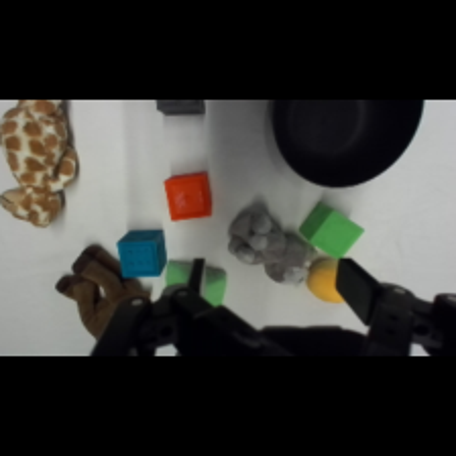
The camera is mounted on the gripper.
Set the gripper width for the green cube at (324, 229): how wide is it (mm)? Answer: 70 mm
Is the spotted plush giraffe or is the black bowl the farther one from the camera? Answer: the black bowl
